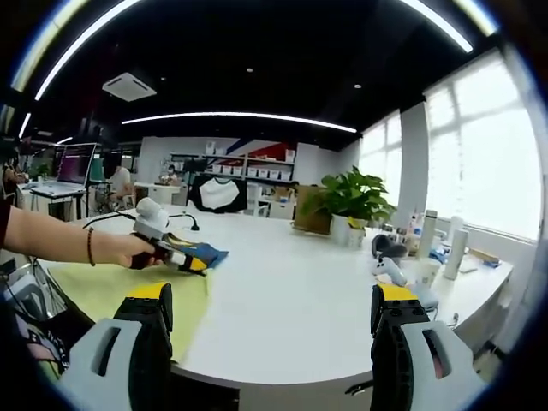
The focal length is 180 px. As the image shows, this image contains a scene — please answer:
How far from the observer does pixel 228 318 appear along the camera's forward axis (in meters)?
0.24

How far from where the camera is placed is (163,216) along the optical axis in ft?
1.03

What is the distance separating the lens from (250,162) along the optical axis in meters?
5.28

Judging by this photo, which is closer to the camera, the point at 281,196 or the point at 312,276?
the point at 312,276

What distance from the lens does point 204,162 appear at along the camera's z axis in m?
3.92

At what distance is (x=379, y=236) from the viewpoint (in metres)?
0.63

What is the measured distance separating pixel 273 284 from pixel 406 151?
2.91 metres

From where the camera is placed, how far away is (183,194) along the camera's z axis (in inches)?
158.63

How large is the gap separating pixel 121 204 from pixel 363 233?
8.693 feet

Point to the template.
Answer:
(111, 287)

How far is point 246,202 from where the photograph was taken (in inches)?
52.89

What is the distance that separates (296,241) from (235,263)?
0.36 meters

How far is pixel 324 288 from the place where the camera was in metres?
0.37

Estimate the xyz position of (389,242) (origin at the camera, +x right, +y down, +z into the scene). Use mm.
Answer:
(464, 149, 594)

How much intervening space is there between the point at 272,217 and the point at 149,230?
284.1cm

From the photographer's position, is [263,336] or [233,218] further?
[233,218]

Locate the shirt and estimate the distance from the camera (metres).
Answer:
[204, 253], 0.472 metres

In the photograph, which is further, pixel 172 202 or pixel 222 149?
pixel 222 149

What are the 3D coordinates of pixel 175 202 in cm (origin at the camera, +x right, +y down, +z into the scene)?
(-222.0, -6.1, 378.7)
